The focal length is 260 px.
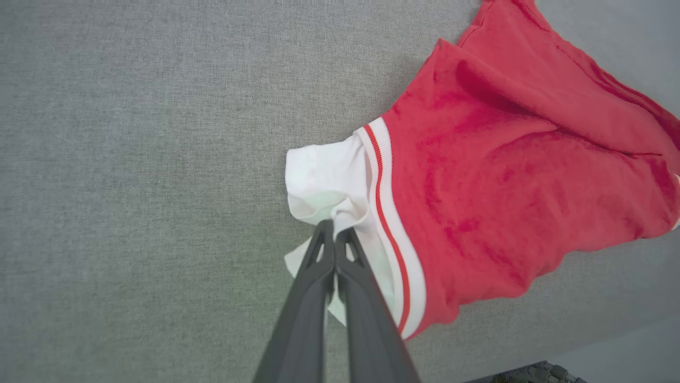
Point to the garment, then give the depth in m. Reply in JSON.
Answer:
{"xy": [505, 176], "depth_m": 0.183}

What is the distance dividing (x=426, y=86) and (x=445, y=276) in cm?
11.5

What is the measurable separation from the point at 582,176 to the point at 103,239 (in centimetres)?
31.9

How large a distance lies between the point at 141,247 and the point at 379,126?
14.5 centimetres

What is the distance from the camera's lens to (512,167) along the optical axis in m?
0.187

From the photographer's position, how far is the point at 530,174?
188 mm

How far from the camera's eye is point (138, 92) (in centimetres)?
14.8

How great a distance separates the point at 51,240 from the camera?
12.4cm

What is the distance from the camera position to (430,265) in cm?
13.7

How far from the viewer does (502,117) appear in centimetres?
19.3

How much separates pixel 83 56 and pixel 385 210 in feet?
0.654

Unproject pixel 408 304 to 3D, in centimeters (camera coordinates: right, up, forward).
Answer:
(3.3, -5.7, 12.3)

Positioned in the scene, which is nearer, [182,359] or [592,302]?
[182,359]

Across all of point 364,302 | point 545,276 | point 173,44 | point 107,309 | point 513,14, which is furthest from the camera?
point 513,14

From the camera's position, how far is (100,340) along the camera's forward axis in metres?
0.123

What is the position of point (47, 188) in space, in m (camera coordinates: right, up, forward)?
(-0.150, -0.003, 0.127)

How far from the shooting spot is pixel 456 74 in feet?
0.576

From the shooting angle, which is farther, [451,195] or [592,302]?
[592,302]
